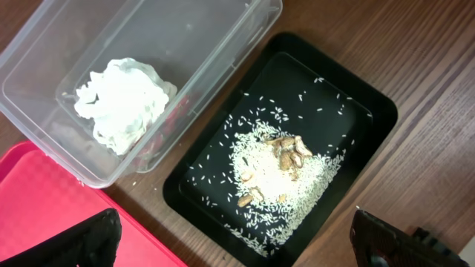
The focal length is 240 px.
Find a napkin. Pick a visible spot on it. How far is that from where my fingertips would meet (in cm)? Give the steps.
Where the fingertips would meet: at (234, 221), depth ≈ 9.5 cm
Napkin: at (122, 100), depth ≈ 30.9 cm
Ahead = object depth - fingertip depth = 30.9 - 9.5 = 21.4 cm
Right of the fingertips ≈ -14.6 cm
Down from the fingertips ≈ -7.7 cm
Straight-line distance = √(ahead² + right² + down²) = √(21.4² + (-14.6)² + (-7.7)²) = 27.0 cm
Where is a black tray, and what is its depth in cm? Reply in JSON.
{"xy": [371, 111], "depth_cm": 32.5}
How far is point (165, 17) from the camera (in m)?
0.352
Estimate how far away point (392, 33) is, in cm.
33.5
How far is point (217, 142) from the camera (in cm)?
33.7
